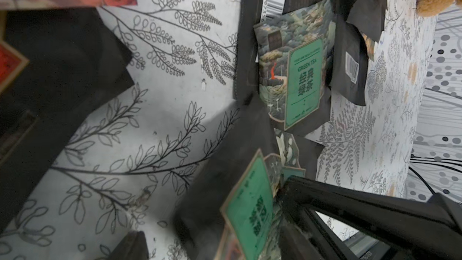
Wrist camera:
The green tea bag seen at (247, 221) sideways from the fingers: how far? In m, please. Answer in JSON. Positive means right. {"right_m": 0.019}
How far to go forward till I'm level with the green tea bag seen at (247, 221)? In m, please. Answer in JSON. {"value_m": 0.022}
